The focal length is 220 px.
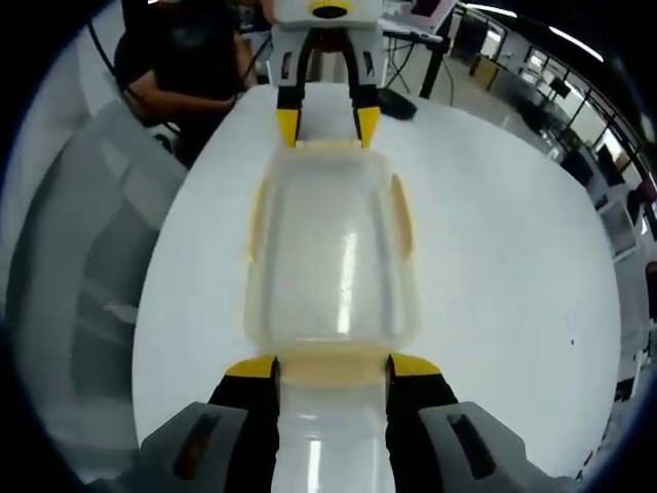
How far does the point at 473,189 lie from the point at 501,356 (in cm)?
21.7

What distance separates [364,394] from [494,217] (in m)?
0.263

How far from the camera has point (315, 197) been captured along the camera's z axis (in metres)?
0.216

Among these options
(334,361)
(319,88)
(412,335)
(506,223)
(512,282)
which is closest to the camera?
(334,361)

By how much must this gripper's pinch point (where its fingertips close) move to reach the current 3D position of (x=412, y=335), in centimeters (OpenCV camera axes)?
(5.8, 1.6, 3.9)

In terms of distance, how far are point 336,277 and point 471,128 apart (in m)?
0.420

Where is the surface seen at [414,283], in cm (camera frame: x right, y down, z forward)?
(7.5, 2.9, 18.6)

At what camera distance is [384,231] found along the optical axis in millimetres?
204

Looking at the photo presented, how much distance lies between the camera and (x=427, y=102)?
35.1 centimetres

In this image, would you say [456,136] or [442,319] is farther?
[456,136]

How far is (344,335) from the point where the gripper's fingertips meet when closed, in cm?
3.5

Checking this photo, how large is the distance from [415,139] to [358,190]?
0.154 m

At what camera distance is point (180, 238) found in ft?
0.641

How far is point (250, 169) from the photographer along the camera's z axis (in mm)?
236

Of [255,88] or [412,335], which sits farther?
[255,88]

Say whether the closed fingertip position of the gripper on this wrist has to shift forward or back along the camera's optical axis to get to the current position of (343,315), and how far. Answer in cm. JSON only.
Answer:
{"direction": "forward", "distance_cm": 4.0}

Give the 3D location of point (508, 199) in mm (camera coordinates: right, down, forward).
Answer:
(275, -81, 247)

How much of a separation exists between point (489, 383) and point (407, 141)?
326 mm

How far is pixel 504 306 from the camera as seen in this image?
18.0 centimetres

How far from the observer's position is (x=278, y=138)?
26.2 centimetres

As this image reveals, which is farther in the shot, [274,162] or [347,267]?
[274,162]

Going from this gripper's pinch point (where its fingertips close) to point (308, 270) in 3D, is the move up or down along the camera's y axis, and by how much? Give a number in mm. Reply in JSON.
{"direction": "up", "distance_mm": 40}

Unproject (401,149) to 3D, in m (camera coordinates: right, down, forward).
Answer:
(0.097, -0.141, 0.264)

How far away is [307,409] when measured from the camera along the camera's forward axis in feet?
0.462

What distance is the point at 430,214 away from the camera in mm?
221

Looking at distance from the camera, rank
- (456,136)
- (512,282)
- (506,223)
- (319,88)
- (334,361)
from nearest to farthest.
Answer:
(334,361) → (512,282) → (506,223) → (456,136) → (319,88)

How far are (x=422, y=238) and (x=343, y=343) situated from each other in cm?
12.9
